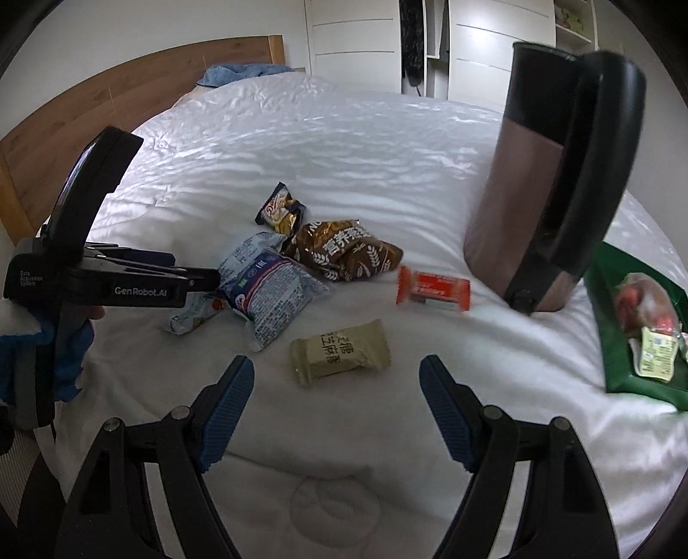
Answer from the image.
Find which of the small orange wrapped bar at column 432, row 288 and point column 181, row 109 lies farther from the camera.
point column 181, row 109
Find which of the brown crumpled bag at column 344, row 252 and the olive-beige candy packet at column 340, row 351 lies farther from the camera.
the brown crumpled bag
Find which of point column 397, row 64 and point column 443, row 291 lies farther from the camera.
point column 397, row 64
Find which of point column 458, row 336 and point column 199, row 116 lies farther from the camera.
point column 199, row 116
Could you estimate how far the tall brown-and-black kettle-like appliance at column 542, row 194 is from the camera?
about 5.7 inches
